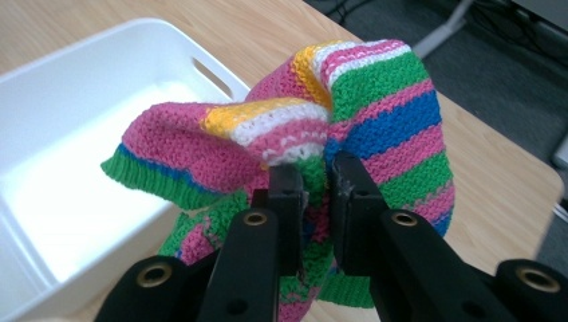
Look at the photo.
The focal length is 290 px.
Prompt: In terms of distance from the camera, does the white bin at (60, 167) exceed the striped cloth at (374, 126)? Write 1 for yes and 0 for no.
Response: 1

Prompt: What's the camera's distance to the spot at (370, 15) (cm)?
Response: 153.4 centimetres

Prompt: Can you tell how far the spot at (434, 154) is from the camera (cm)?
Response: 11.9 centimetres

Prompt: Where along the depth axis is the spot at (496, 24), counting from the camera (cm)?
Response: 153.8 centimetres

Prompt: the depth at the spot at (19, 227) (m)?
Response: 0.295 metres

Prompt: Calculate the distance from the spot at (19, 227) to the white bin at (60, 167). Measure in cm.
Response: 7.1 centimetres

